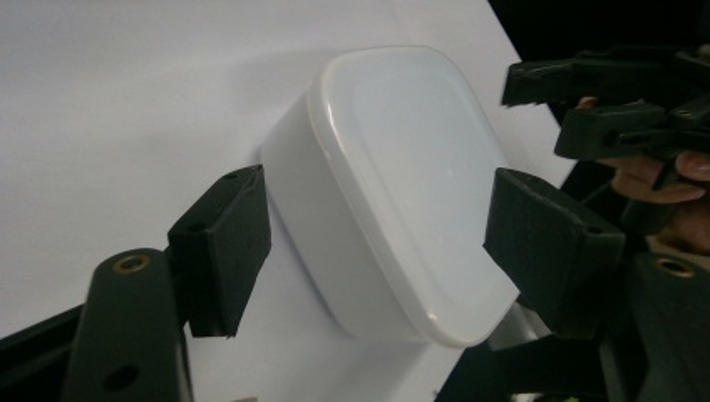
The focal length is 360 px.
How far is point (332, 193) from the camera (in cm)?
13.8
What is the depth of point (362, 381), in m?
0.173
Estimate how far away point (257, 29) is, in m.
0.202
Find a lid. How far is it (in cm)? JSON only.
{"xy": [406, 136], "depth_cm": 14.8}
